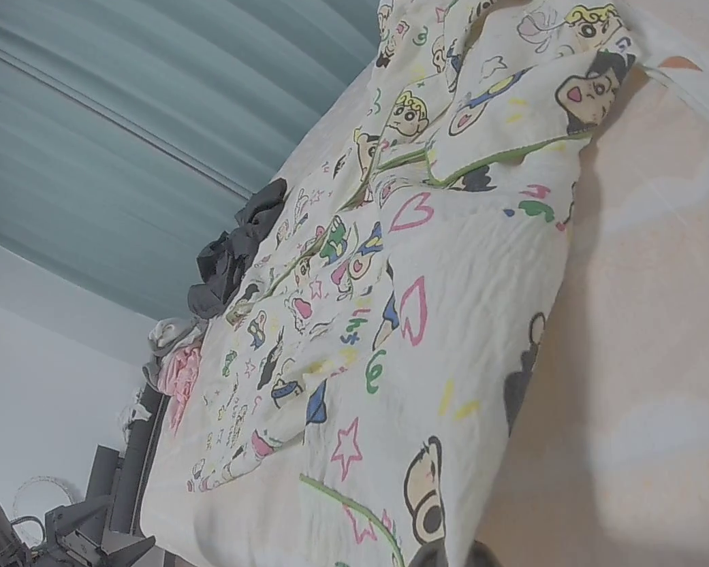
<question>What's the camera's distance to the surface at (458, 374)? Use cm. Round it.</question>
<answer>9</answer>
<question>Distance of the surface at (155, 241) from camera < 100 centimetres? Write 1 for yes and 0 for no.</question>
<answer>0</answer>
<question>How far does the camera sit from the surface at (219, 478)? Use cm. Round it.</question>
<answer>35</answer>
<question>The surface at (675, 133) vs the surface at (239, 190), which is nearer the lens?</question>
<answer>surface at (675, 133)</answer>
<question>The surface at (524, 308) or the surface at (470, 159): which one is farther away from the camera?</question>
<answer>surface at (470, 159)</answer>
